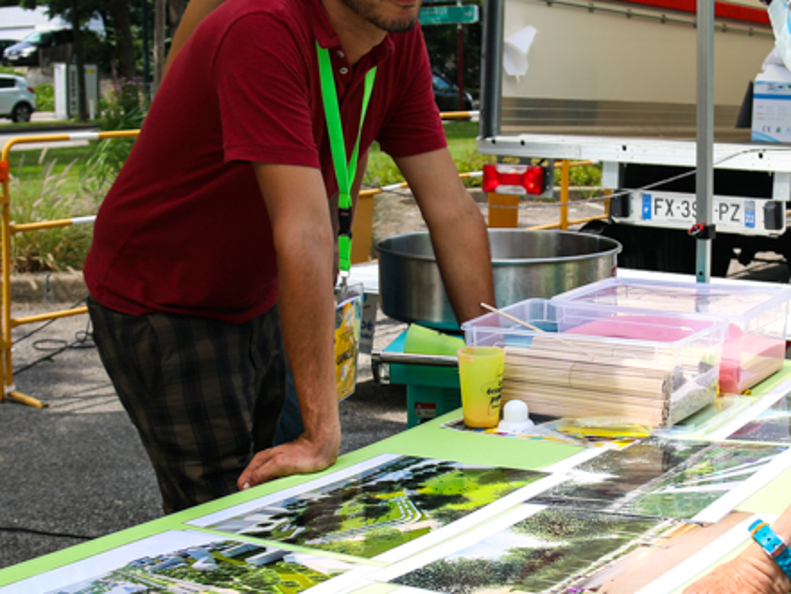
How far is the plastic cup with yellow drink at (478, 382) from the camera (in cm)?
249.8
